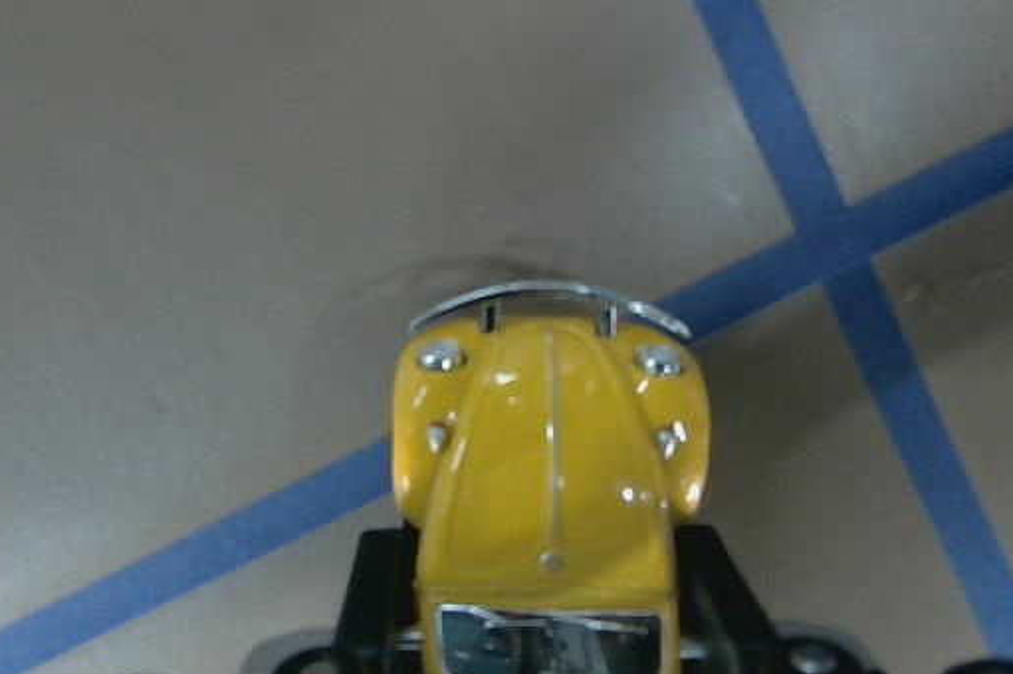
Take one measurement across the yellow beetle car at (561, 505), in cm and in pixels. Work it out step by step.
Actual span ≈ 4.7 cm
Opposite edges: (399, 505), (698, 505)
Span in pixels = 698 − 399 = 299 px
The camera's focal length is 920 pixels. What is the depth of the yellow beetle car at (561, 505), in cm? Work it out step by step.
Distance = focal length × actual span / span in pixels = 920 × 4.7 / 299 = 14.5 cm
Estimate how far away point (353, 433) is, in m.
0.179
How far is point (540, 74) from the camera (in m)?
0.169
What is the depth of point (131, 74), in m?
0.169
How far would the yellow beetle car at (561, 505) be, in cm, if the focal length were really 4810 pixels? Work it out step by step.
Distance = focal length × actual span / span in pixels = 4810 × 4.7 / 299 = 75.6 cm
